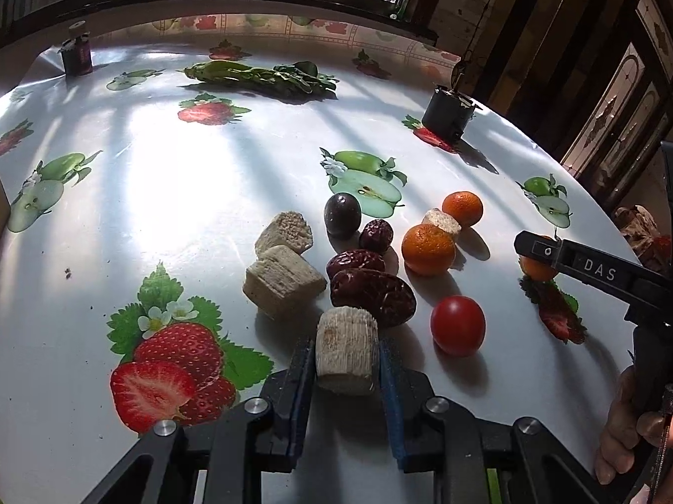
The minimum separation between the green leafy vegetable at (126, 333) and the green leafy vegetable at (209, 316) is 1.0 in.
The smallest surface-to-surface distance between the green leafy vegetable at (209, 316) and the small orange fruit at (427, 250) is 4.2 in.
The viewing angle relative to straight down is 44 deg.
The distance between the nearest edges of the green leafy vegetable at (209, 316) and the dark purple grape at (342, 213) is 3.1 in.
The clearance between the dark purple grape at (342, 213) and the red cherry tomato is 2.6 in.
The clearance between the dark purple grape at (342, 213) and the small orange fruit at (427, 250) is 1.1 in.
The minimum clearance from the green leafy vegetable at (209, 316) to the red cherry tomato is 4.0 in.
